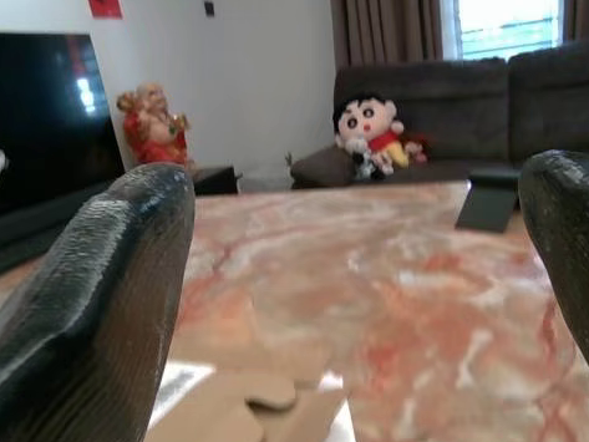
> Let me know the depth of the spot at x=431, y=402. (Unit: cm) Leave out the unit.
31.6
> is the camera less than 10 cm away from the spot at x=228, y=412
No.
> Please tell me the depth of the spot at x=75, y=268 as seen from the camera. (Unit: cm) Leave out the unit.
6.1
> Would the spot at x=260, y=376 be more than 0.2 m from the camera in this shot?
Yes.
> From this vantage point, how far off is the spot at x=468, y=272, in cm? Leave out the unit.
48.9
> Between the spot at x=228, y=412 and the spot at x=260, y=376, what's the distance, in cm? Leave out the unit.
4.1
